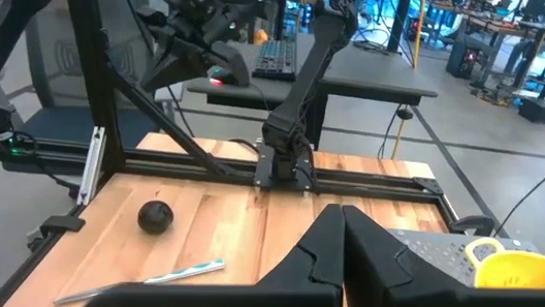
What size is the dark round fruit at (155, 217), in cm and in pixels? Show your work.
Real size ~ 5.7 cm
Edges: (155, 201), (155, 234)
Size in pixels = 234 - 201 = 33 px
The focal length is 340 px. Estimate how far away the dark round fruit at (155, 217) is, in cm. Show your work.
Depth = focal length * real size / size in pixels = 340 * 5.7 / 33 = 58.7 cm
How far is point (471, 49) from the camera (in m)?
4.90
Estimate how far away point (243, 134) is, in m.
2.78
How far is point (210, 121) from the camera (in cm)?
289.2
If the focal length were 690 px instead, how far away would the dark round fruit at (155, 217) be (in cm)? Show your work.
Depth = focal length * real size / size in pixels = 690 * 5.7 / 33 = 119.2 cm
